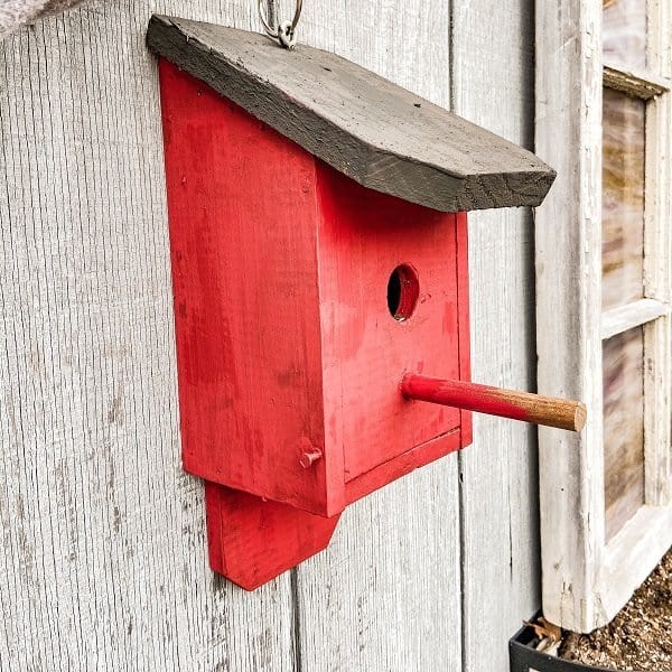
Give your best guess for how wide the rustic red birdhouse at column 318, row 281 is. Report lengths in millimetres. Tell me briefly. Approximately 126 mm.
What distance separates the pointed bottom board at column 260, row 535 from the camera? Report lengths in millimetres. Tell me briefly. It's roughly 581 mm from the lens.
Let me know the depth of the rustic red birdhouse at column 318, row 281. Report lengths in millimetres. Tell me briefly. It's 491 mm away.
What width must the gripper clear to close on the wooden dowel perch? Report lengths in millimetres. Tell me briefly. It measures about 11 mm.
